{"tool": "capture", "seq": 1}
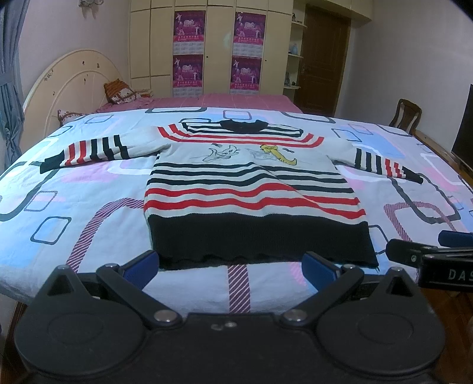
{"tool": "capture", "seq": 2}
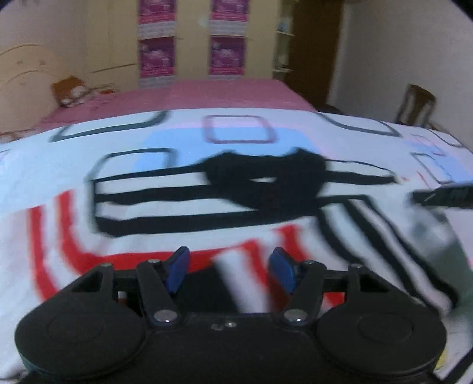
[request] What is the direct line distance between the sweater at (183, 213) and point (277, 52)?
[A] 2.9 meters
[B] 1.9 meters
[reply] A
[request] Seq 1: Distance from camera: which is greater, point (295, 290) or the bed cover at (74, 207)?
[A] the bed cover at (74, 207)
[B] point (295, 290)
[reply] A
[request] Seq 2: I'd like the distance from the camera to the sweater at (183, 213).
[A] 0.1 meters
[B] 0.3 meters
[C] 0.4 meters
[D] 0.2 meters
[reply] D
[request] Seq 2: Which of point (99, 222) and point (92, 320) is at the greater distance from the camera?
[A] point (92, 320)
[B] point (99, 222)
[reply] B
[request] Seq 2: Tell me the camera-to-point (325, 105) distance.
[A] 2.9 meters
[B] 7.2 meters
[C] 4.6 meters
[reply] A
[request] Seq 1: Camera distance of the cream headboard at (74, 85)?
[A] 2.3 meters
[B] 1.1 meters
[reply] B
